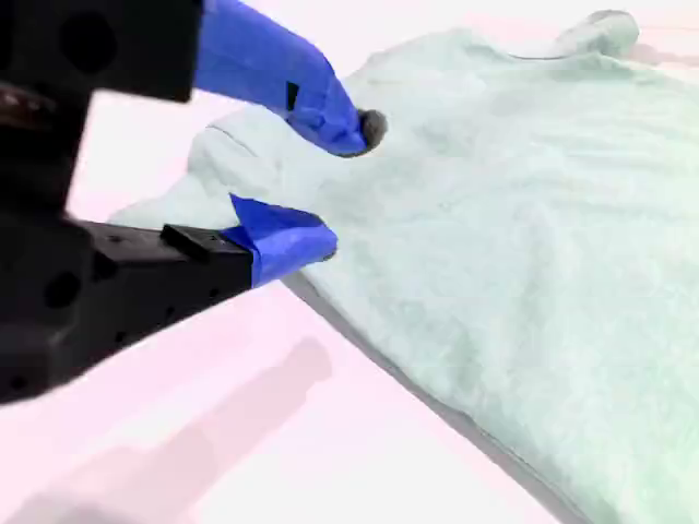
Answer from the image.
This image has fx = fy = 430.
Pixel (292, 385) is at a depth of 11 centimeters.
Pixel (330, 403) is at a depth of 10 centimeters.
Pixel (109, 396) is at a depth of 11 centimeters.
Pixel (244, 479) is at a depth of 9 centimeters.
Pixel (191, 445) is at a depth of 10 centimeters.
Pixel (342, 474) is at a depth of 9 centimeters.
